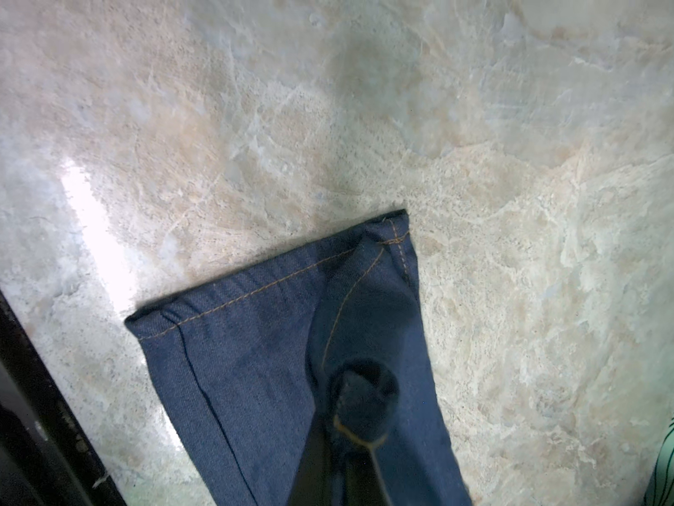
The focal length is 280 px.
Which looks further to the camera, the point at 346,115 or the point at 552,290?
the point at 552,290

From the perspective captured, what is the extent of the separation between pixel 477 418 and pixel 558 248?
16.0 cm

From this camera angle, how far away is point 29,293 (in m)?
0.121

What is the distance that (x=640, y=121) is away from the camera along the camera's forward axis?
238mm

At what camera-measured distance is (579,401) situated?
33.0cm

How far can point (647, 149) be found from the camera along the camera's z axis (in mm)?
251

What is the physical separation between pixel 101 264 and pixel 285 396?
0.118 metres

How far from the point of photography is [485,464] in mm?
292

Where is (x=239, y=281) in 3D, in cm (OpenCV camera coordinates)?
(-5.2, 1.4, 14.9)

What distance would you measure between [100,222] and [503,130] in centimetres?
23.3

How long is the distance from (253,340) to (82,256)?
0.284 feet

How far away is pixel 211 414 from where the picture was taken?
16.1cm

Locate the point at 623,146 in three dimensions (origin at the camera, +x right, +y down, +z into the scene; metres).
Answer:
(0.237, -0.082, 0.238)

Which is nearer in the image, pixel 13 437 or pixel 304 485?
pixel 304 485

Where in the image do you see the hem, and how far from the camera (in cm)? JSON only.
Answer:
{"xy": [268, 281], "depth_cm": 15.4}

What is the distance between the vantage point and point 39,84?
106 mm

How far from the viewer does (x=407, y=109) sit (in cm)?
16.2

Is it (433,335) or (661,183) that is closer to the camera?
(433,335)
